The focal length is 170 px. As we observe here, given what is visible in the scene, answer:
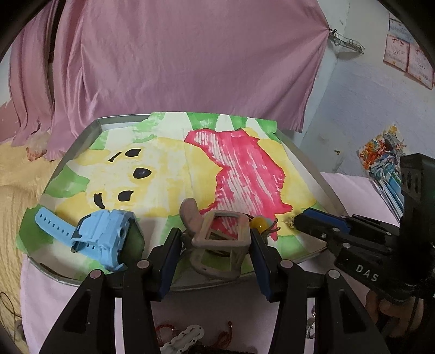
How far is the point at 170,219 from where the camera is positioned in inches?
6.11

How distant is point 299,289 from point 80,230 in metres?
0.127

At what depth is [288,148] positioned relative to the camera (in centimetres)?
28.4

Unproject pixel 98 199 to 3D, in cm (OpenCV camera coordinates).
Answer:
(-12.7, 1.1, 15.0)

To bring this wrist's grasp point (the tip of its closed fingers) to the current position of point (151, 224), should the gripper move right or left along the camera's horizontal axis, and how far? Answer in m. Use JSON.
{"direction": "left", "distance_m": 0.060}

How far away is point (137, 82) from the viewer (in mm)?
607

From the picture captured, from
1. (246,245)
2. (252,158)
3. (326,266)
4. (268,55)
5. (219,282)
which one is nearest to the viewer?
(246,245)

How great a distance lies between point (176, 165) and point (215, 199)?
0.238 ft

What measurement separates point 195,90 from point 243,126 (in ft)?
2.034

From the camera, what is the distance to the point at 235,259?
0.106 meters

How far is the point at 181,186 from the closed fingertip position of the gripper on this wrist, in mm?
80

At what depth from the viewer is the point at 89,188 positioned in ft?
0.510

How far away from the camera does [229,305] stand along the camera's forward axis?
11.3cm

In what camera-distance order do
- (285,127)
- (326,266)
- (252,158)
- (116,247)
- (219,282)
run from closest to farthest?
(116,247) → (219,282) → (326,266) → (252,158) → (285,127)

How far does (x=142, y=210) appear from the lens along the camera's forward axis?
155 mm

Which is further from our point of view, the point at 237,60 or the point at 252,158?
the point at 237,60

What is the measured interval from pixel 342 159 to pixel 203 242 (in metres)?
1.253

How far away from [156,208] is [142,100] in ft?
2.441

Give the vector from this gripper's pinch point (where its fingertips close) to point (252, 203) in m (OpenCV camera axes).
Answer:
(0.044, -0.018, 0.062)

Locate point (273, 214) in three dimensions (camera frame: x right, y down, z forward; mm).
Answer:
(69, 29, 188)

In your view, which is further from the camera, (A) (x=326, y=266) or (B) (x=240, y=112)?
(B) (x=240, y=112)

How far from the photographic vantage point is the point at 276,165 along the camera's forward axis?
263 mm

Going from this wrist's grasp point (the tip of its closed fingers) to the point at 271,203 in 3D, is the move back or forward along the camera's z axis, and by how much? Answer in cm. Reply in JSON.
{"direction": "forward", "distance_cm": 6.9}

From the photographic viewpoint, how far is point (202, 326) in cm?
9.7

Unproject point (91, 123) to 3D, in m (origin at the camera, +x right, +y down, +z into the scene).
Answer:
(-0.199, -0.106, 0.200)

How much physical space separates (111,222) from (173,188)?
10.6 centimetres
